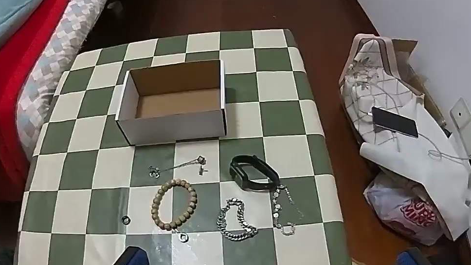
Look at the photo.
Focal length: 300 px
Would the black wristband go between two walls 100 mm apart? Write 1 for yes and 0 for no. 1
The box located at x=170, y=102 is how far from the black wristband located at x=243, y=160? 198 mm
How far away from the viewer does the black wristband sit? 474 mm
Check which of the box located at x=170, y=102 and the phone is farther from the camera. the phone
